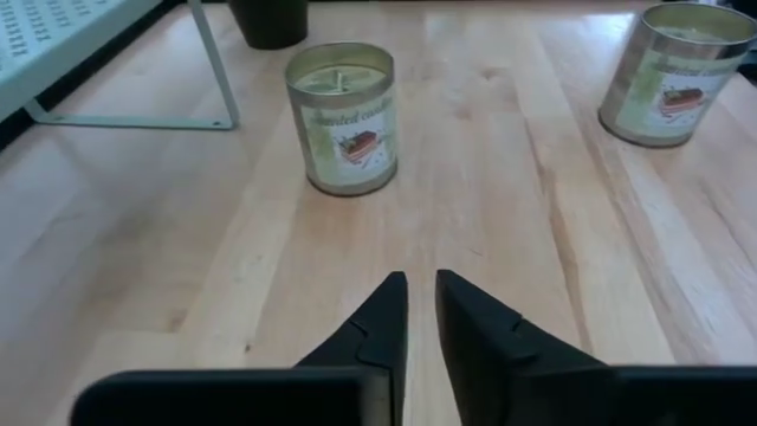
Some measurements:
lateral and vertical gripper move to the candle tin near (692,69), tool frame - Right: 21cm, then up: 6cm
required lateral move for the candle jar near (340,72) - Left
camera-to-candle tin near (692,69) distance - 27cm
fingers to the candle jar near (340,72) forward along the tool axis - 20cm
